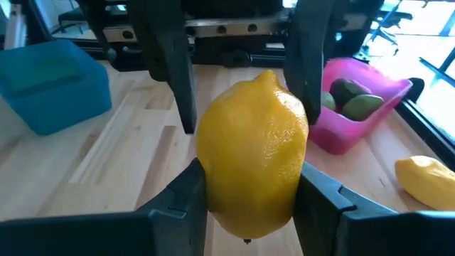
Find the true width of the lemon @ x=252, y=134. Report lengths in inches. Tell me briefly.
Roughly 1.5 in.

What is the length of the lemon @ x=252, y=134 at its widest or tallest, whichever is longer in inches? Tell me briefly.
close to 2.3 in

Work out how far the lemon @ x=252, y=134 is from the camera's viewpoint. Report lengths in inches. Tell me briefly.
Its depth is about 3.1 in.

